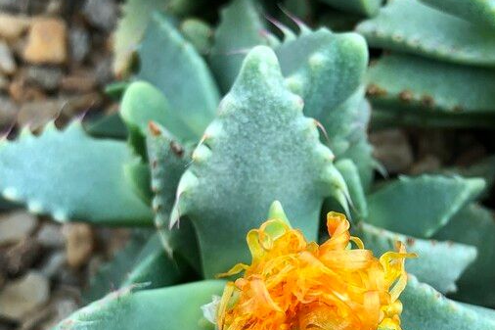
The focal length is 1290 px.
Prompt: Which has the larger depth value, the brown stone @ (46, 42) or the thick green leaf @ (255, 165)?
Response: The brown stone.

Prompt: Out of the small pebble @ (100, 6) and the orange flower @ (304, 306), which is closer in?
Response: The orange flower.

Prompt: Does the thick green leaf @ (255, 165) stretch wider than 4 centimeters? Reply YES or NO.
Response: NO.

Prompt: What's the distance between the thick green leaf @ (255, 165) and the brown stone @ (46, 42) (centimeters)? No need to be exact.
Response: 8 centimeters.

